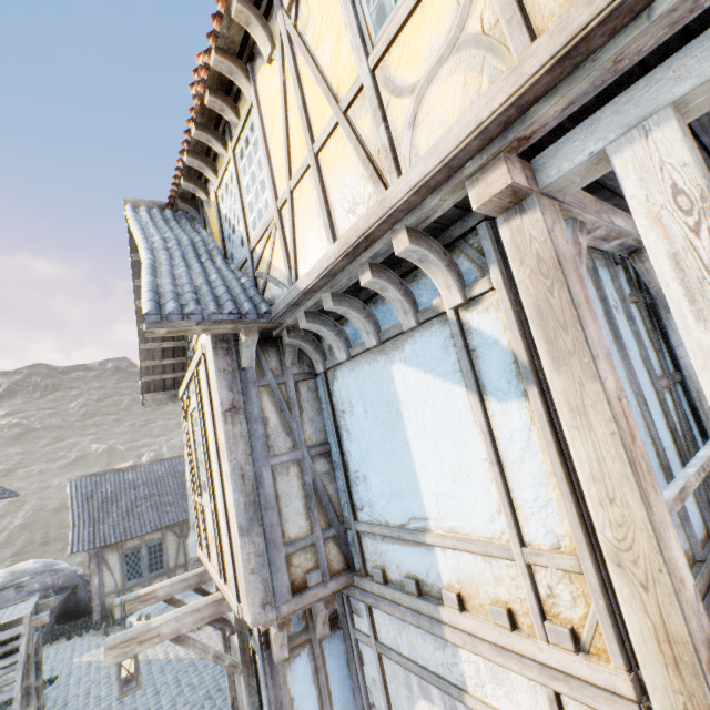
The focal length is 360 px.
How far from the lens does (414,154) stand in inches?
85.2

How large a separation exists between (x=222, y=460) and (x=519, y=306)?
339cm

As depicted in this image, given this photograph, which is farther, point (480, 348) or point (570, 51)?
point (480, 348)

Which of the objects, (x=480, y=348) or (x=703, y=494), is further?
(x=703, y=494)

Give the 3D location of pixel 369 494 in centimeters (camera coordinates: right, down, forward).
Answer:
(16, 145, 369)

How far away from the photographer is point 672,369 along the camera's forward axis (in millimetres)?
3834

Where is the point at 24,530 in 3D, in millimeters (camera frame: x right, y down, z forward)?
(-36897, 19658, 39688)

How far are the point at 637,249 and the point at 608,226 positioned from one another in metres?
1.00

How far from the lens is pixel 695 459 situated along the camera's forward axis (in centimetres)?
278

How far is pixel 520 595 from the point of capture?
2.41 m

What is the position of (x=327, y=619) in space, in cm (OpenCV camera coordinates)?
(-32, 309, 415)

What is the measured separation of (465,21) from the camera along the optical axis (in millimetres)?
1835

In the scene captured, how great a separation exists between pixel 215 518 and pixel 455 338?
377 centimetres

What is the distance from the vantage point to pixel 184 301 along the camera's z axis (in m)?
3.61

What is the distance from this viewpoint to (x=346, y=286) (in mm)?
3211

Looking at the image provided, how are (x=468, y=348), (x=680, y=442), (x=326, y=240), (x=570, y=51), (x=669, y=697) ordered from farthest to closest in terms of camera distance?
1. (x=680, y=442)
2. (x=326, y=240)
3. (x=468, y=348)
4. (x=669, y=697)
5. (x=570, y=51)

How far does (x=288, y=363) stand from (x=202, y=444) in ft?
6.09

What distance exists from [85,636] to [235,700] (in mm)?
13443

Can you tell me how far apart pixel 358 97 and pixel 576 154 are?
1.56m

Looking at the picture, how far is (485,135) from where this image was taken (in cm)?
182

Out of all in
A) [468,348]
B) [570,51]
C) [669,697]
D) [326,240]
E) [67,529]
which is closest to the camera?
[570,51]

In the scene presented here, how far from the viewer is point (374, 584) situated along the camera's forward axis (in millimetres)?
3641
